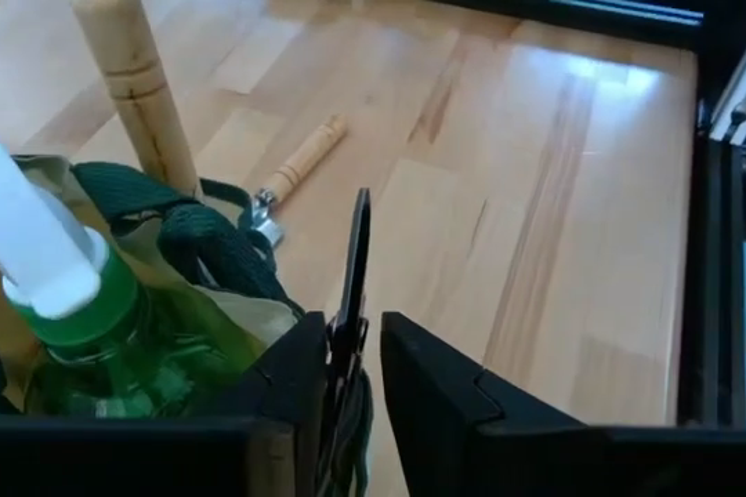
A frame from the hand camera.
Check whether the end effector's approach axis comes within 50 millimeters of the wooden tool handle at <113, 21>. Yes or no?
no

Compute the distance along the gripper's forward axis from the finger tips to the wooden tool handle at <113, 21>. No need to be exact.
3 centimeters

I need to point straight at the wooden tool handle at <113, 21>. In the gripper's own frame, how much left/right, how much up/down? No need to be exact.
left: 6 centimeters / up: 7 centimeters

